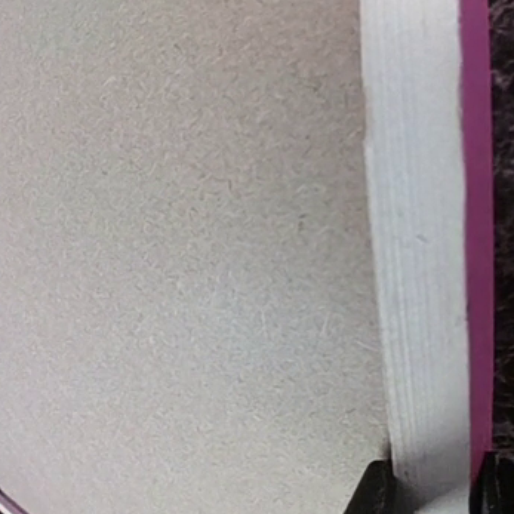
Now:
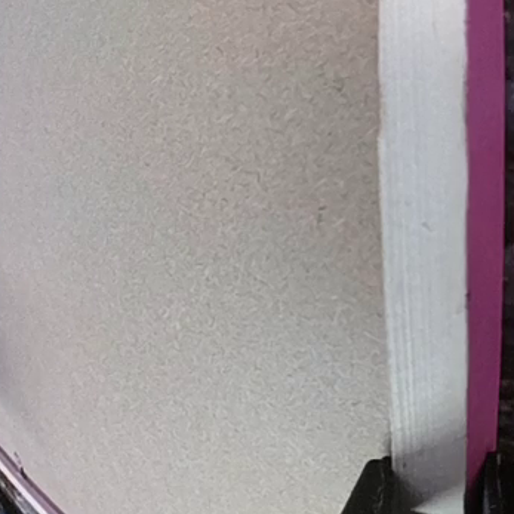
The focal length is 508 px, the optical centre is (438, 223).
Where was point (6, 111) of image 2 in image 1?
out of view
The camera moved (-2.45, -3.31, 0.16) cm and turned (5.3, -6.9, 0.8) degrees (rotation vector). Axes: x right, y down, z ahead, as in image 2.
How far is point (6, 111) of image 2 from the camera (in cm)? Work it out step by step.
In image 1: out of view, so can't triangulate
Depth by eye: about 14.7 cm
